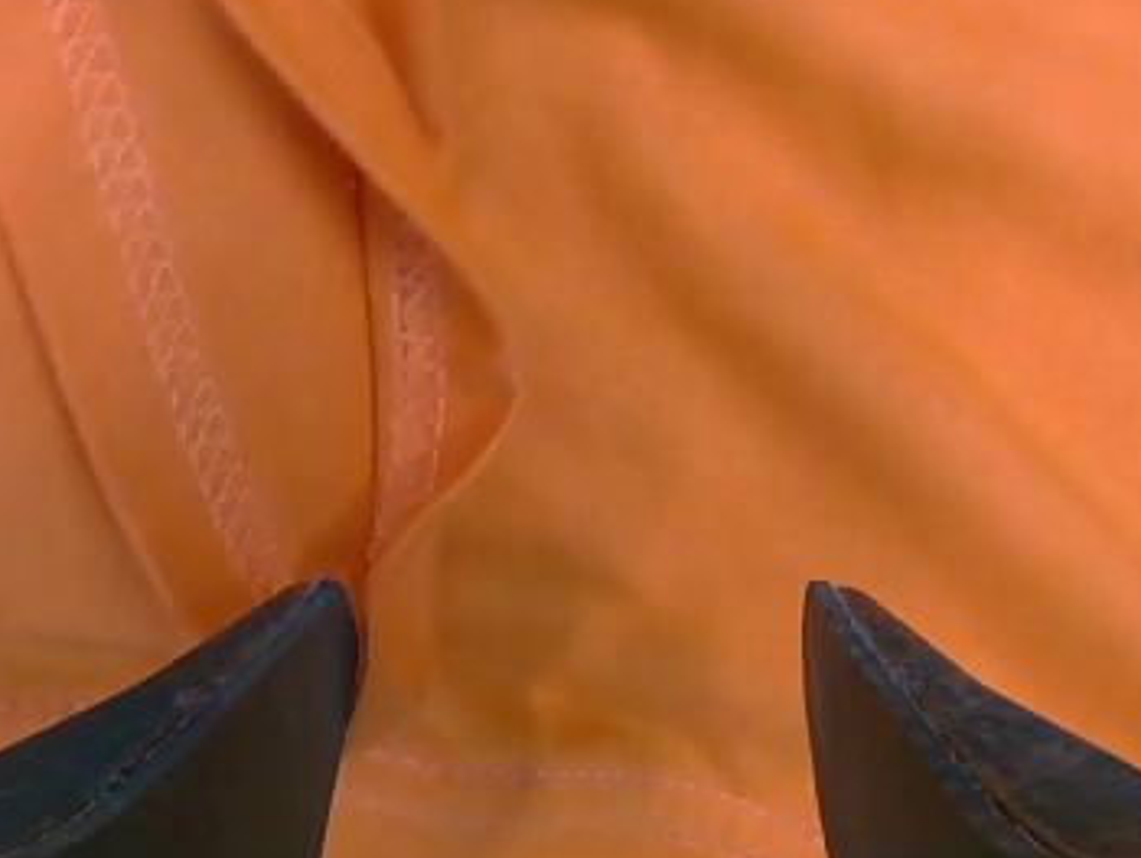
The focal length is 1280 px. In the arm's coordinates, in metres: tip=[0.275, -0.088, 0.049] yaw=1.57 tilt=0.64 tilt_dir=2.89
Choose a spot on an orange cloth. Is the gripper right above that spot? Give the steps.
Orange cloth: at (555, 321)
Where the gripper would land: (537, 511)
Gap right in the picture ≈ 0.003 m
Gap up in the picture ≈ 0.028 m
Picture right, in the arm's axes = (cos(yaw), sin(yaw)) = (cos(1.57), sin(1.57)) = (0.001, 1.000)
Picture up, in the arm's axes = (-sin(yaw), cos(yaw)) = (-1.000, 0.001)
Move = gap right · picture right + gap up · picture up = 0.003 · (0.001, 1.000) + 0.028 · (-1.000, 0.001) = (-0.028, 0.003) m
New position = tip + move = (0.275, -0.088) + (-0.028, 0.003) = (0.247, -0.085) m
Length of the move = √((-0.028)² + 0.003²) = 0.028 m
Lined up (within 0.02 m)? 0.028 ≥ 0.02, so no
